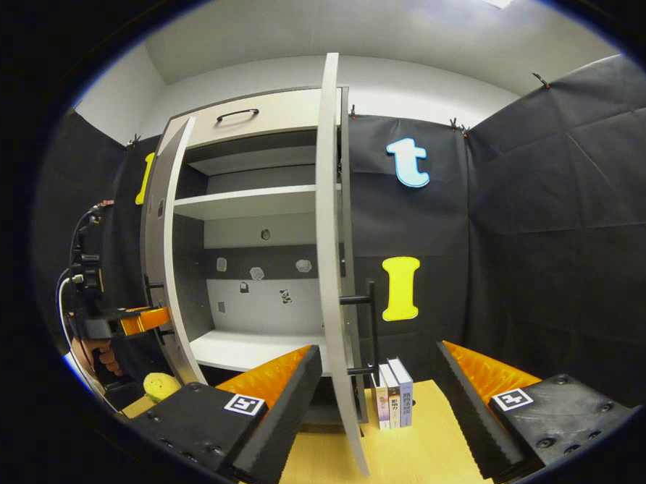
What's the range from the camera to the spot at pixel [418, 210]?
about 37.4 inches

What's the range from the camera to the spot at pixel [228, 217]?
about 28.6 inches

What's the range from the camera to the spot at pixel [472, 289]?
about 35.6 inches

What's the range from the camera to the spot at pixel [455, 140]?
about 39.8 inches

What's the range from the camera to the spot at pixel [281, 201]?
about 21.8 inches

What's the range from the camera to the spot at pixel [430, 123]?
about 40.1 inches

